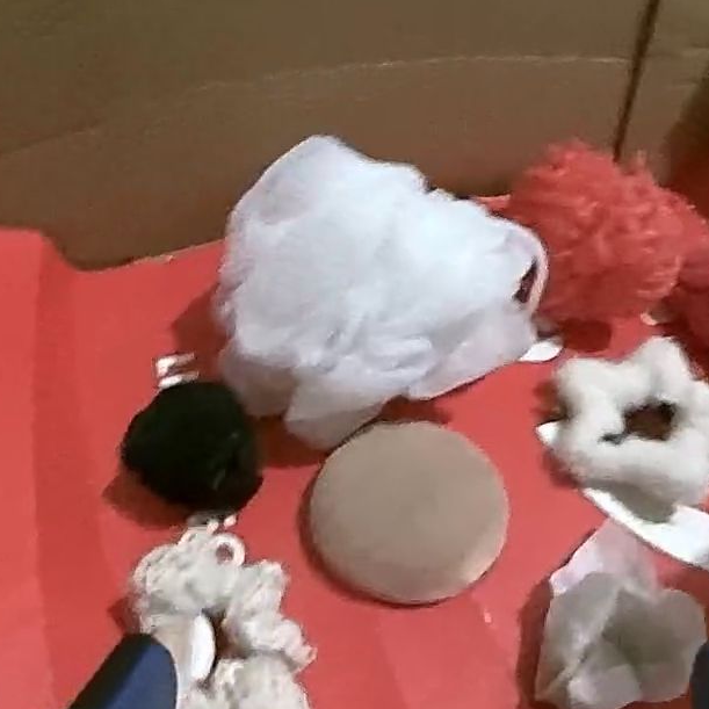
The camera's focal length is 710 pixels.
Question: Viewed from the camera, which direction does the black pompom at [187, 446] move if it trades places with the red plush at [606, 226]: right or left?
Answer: right

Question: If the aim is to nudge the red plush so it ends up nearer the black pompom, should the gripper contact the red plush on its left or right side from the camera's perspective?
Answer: right

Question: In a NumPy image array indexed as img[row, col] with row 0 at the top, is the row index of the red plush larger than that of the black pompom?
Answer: no

